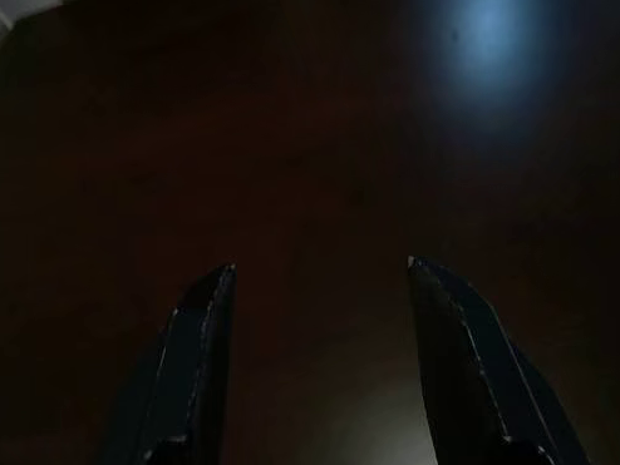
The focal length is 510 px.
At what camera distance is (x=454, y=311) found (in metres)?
0.09

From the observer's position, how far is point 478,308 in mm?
86

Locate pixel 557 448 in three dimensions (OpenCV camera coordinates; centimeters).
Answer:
(3.1, 2.7, 6.7)

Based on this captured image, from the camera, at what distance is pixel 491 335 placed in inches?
3.20

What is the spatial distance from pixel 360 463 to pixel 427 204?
4.41 inches

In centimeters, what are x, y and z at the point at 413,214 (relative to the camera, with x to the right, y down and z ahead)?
(4.6, -0.8, 22.9)

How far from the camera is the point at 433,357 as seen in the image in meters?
0.10

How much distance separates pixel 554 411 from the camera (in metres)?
0.07

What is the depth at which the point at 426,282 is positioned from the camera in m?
0.10

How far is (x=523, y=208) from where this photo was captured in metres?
0.22

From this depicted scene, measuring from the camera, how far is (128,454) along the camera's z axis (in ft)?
0.21

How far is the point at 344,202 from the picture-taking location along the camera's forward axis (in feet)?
0.81

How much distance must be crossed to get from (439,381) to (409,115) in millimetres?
202

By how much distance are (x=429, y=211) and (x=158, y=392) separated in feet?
0.58

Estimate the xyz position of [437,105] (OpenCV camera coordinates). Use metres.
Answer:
(0.067, -0.067, 0.271)

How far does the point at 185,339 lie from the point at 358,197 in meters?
0.17
